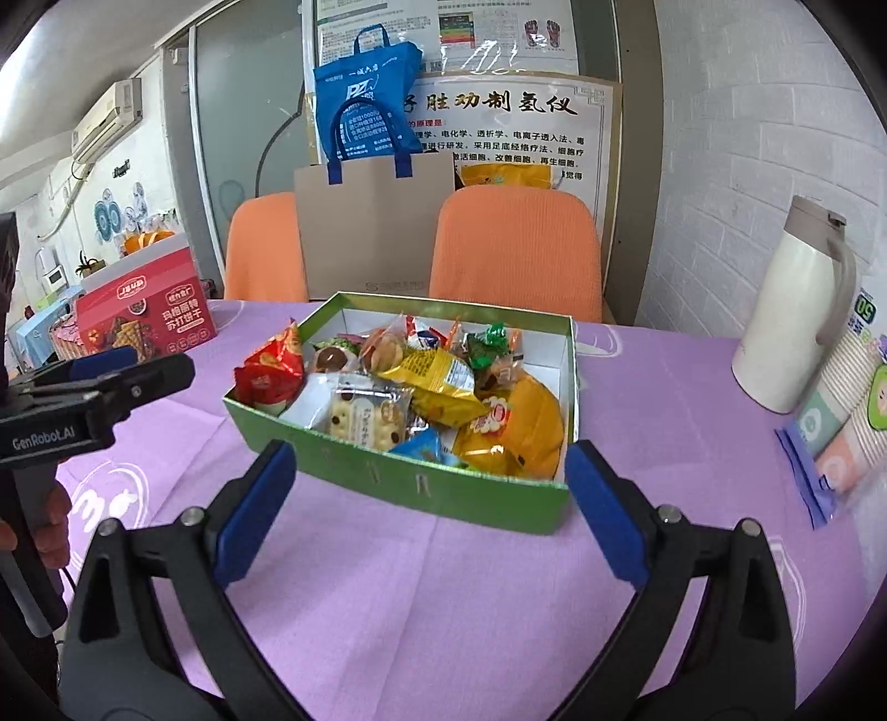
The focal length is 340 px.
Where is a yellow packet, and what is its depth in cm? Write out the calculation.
Pixel: (442, 379)
Opposite edges: (407, 355), (473, 419)
Size in the image = √((473 - 407)² + (419 - 355)²) = 92 px
True size ≈ 7.2 cm
Depth = focal length · true size / size in the image = 340 · 7.2 / 92 = 26.6 cm
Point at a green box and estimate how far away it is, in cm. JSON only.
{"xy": [531, 507], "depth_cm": 19.0}
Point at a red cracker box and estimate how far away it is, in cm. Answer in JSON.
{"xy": [149, 304], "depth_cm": 38.1}
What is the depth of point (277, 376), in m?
0.26
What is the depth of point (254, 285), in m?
0.99
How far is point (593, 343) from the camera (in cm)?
40.6
